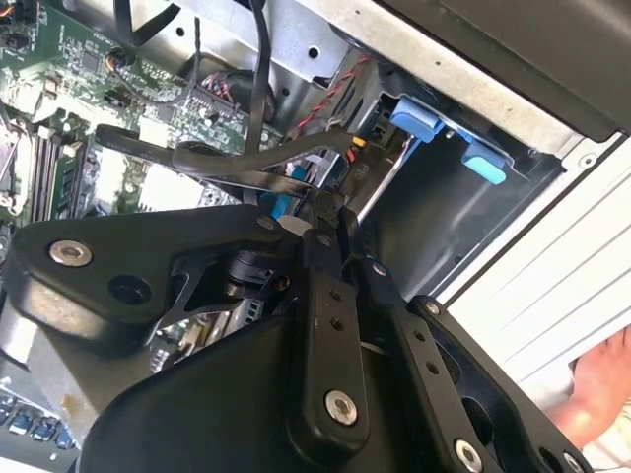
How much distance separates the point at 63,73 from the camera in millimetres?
279

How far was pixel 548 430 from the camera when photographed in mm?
86

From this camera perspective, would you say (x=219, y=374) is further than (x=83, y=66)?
No

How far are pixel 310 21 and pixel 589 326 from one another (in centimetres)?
40.4

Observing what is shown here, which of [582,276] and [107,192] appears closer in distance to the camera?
[107,192]

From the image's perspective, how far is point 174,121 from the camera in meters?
0.291

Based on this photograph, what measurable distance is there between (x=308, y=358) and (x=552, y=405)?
2.153 ft

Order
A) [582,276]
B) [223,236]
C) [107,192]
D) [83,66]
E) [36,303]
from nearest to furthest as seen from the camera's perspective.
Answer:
[36,303]
[223,236]
[83,66]
[107,192]
[582,276]

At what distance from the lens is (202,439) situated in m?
0.058

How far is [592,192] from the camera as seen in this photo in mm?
312

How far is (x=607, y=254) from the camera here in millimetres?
343

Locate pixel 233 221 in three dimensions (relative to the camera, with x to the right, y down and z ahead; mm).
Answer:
(-22, -4, 104)

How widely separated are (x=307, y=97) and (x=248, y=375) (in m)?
0.247

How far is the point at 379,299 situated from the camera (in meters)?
0.107

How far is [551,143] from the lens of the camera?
127 millimetres

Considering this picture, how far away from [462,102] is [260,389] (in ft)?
0.340

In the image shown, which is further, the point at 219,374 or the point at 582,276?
the point at 582,276

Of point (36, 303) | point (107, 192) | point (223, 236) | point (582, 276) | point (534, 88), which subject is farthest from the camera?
point (582, 276)

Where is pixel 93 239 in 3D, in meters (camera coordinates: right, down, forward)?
(-0.044, 0.001, 0.076)

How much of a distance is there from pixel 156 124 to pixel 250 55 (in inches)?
3.51

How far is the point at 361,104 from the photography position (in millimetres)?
167

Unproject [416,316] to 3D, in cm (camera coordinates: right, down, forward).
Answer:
(2.7, 2.1, 10.2)

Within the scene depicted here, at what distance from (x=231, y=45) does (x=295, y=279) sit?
8.74 inches
